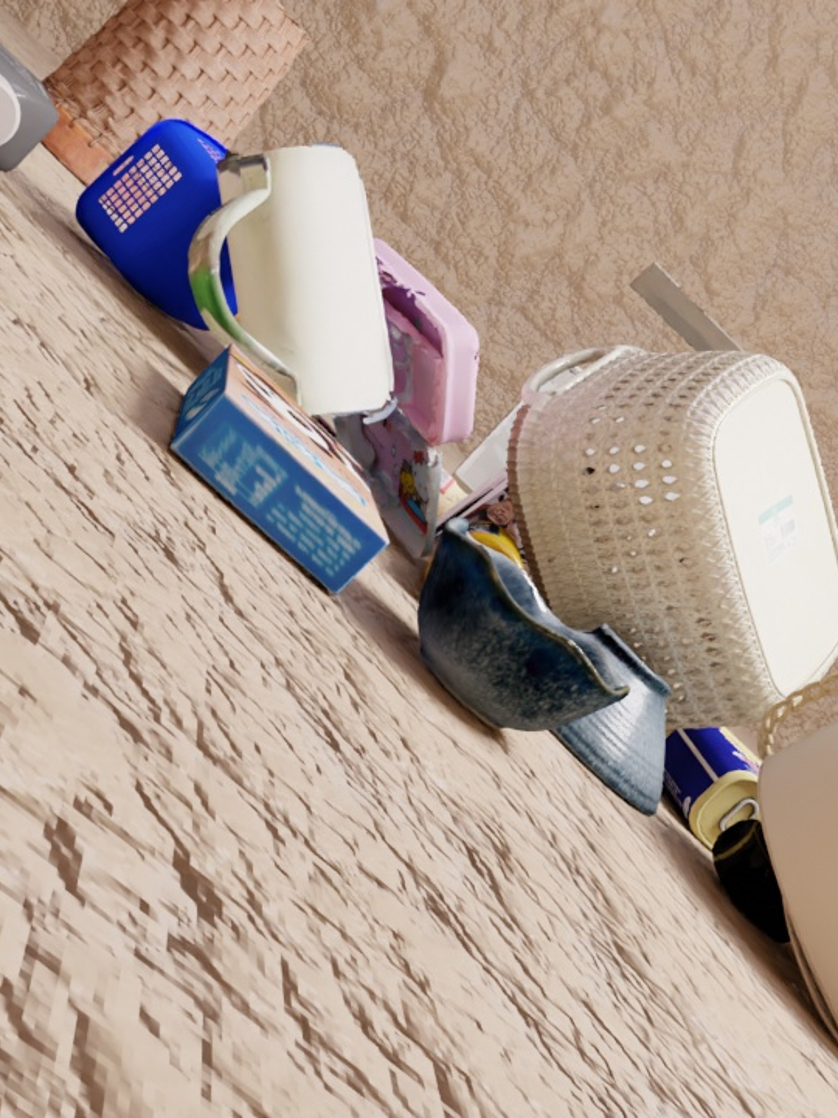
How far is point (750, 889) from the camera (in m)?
0.766
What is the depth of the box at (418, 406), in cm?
89.6
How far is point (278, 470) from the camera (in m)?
0.594
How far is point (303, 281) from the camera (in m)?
0.723
